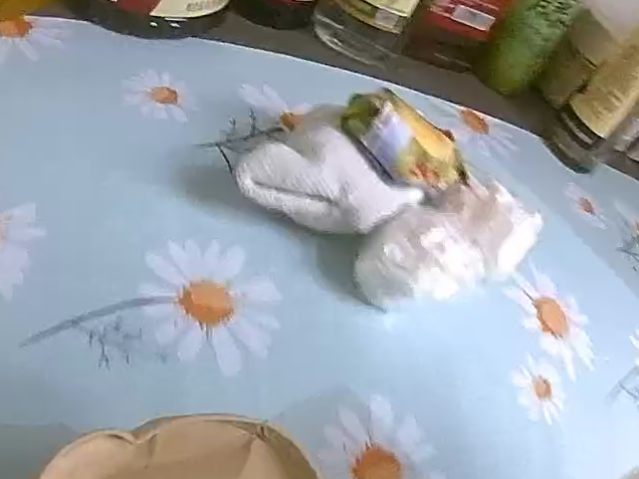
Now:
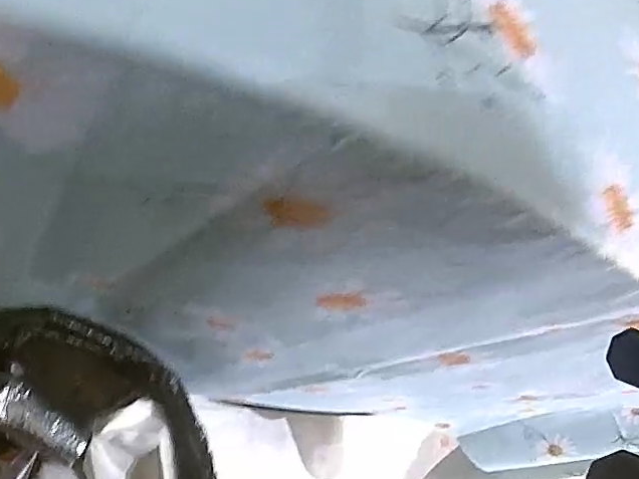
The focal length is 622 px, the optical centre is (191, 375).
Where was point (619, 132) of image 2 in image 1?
out of view
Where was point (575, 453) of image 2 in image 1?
out of view
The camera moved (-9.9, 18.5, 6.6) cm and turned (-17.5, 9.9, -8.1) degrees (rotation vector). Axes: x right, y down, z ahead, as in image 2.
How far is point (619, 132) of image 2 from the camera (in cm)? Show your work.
In image 1: out of view, so can't triangulate
Depth by eye: about 19.8 cm
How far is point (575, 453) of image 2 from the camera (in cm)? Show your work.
In image 1: out of view, so can't triangulate
Depth by eye: about 66.4 cm
